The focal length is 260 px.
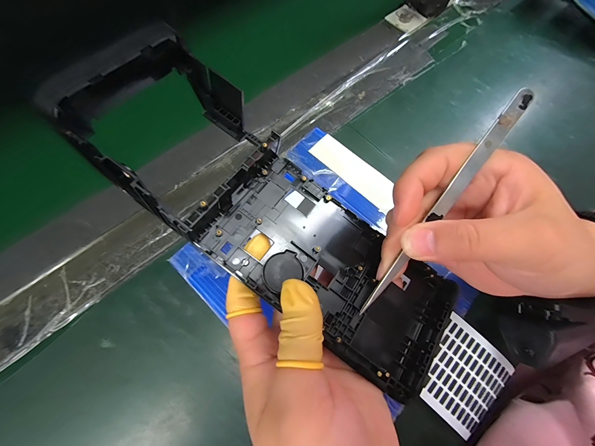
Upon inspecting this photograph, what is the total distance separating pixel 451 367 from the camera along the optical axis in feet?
0.62

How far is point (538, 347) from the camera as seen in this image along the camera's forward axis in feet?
0.55

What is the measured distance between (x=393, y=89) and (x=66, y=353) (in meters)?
0.39

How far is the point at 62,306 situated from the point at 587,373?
388 mm

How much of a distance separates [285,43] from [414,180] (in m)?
0.56

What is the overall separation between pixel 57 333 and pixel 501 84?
1.647 ft

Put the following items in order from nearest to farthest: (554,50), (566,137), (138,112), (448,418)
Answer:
(448,418)
(138,112)
(566,137)
(554,50)

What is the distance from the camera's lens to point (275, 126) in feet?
0.89

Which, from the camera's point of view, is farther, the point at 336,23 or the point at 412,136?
the point at 336,23

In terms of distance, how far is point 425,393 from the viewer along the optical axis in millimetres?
184

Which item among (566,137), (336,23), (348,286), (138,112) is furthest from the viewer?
(336,23)

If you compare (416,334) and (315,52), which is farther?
(315,52)

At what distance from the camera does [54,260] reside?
215mm

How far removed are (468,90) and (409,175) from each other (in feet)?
0.85

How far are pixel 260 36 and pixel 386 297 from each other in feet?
2.09

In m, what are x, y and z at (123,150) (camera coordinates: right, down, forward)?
(-0.170, -0.071, 0.253)

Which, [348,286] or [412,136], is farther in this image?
[412,136]

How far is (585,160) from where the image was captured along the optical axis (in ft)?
0.90

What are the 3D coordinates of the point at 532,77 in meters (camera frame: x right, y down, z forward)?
(0.281, -0.174, 0.308)

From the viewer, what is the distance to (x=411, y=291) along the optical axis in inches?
6.15

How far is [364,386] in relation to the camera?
0.438ft

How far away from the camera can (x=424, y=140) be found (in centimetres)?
27.4

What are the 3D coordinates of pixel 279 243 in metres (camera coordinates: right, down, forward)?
(-0.011, 0.012, 0.148)
